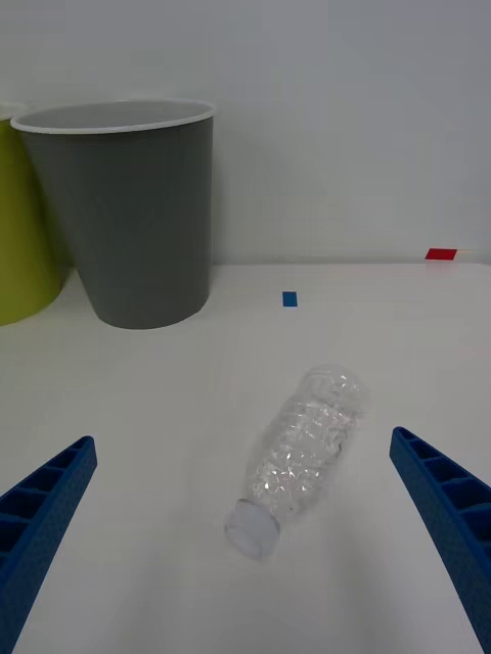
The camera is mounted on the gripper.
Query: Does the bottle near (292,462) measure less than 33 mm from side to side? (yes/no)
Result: no
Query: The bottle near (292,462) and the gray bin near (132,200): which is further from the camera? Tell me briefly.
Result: Farther: the gray bin
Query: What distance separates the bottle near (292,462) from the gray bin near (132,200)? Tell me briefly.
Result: Estimated: 286 mm.
